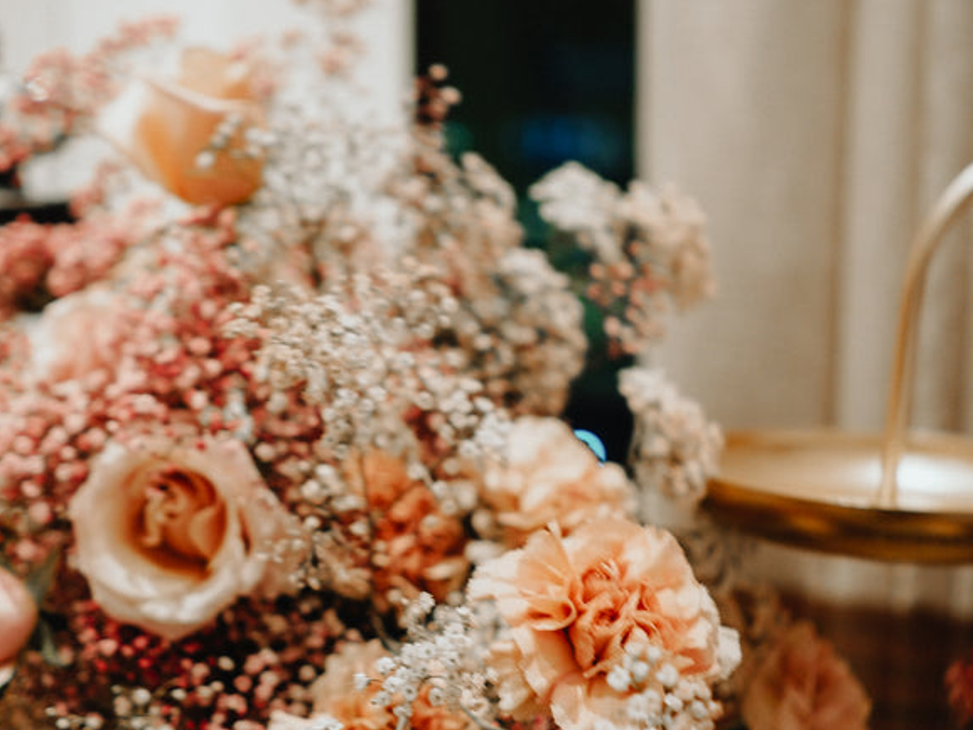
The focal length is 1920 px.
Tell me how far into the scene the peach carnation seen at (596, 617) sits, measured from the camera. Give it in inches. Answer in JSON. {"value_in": 21}
